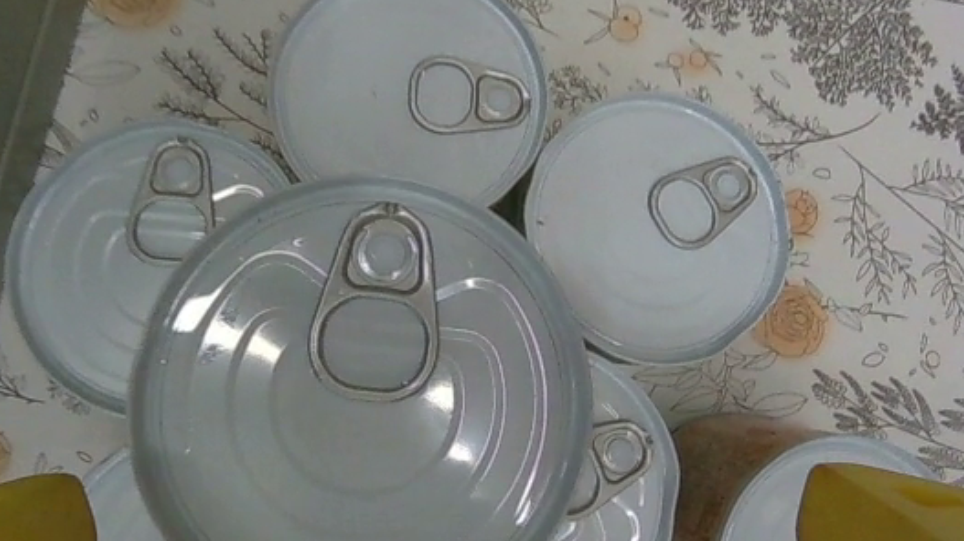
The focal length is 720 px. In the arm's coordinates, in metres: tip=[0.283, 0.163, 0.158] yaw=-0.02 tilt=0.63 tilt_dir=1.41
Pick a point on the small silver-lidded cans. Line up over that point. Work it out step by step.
Small silver-lidded cans: pixel (348, 399)
Where the gripper would land: (433, 480)
Error right in the image ≈ -0.014 m
Error up in the image ≈ 0.014 m
Image right, in the arm's axes = (cos(yaw), sin(yaw)) = (cos(-0.02), sin(-0.02)) = (1.000, -0.020)
Image up, in the arm's axes = (-sin(yaw), cos(yaw)) = (0.020, 1.000)
Move = error right × image right + error up × image up = -0.014 × (1.000, -0.020) + 0.014 × (0.020, 1.000) = (-0.014, 0.014) m
Target = tip + move = (0.283, 0.163) + (-0.014, 0.014) = (0.269, 0.177) m
Length of the move = √((-0.014)² + 0.014²) = 0.01980 m
Already lined up (within 0.02 m)? 0.01980 < 0.02, so yes
